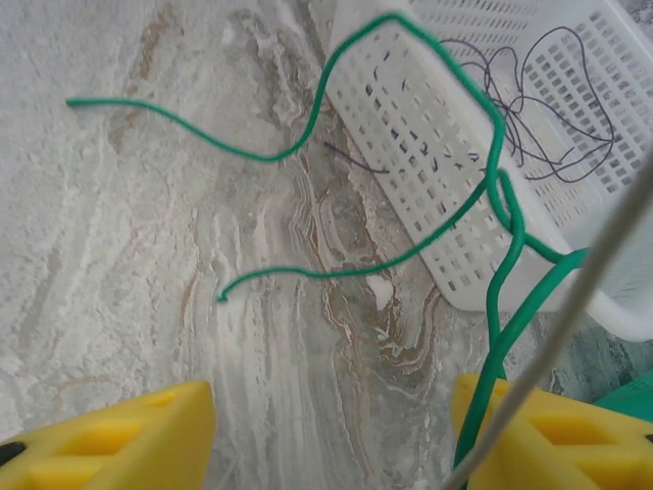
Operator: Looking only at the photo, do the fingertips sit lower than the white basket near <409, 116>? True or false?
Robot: true
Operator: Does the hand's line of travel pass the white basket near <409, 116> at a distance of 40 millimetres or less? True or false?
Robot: false
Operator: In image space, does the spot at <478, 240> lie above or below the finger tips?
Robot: above
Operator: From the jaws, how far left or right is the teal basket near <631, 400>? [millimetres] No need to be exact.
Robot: right by 174 millimetres
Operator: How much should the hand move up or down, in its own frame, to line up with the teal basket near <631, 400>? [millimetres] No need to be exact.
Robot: down by 106 millimetres
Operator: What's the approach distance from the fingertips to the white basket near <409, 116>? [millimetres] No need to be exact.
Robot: around 152 millimetres
